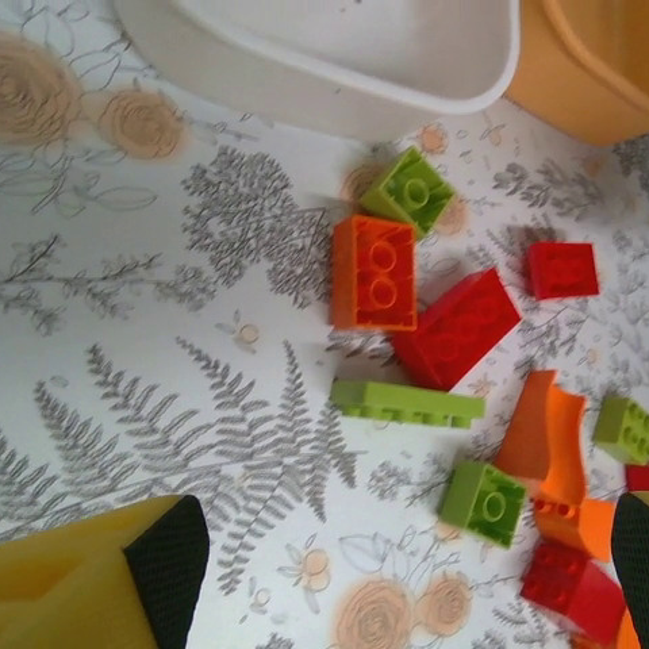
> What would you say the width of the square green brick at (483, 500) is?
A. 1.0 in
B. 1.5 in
B
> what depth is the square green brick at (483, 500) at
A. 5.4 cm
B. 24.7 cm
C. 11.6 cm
B
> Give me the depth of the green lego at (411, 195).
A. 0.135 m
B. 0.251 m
B
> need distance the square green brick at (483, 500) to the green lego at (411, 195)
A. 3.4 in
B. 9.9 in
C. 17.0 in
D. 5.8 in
D
